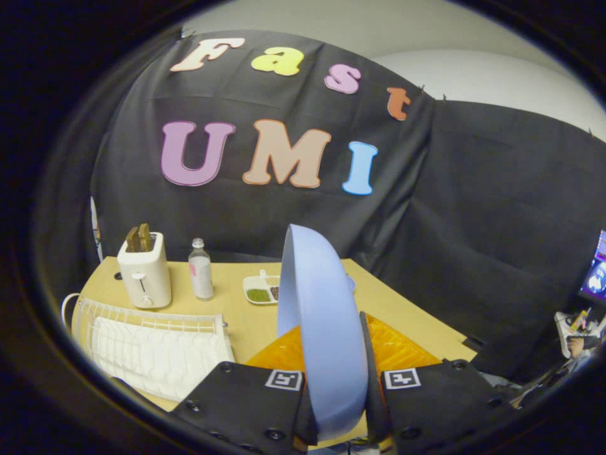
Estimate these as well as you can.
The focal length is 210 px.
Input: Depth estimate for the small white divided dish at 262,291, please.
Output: 62.2 cm.
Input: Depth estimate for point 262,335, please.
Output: 43.7 cm.
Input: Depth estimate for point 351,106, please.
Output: 90.6 cm.
